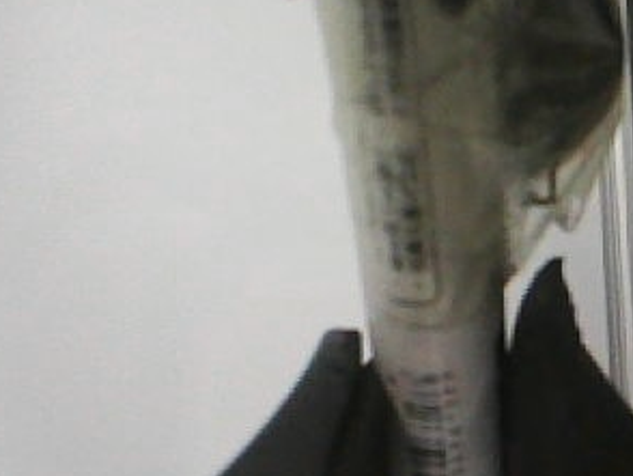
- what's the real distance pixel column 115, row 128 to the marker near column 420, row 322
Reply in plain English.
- That's roughly 24.2 cm.
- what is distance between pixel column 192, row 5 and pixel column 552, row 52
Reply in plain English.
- About 26.1 cm.
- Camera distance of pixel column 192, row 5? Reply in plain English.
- About 34.5 cm from the camera.
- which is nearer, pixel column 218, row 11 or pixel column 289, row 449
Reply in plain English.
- Closer: pixel column 289, row 449
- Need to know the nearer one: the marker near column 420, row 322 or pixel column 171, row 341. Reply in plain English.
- The marker near column 420, row 322 is nearer the lens.
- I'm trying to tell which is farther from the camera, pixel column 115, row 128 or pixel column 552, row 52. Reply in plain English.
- Pixel column 115, row 128 is farther.
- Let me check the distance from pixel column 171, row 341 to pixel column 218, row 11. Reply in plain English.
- Straight line: 10.7 cm.
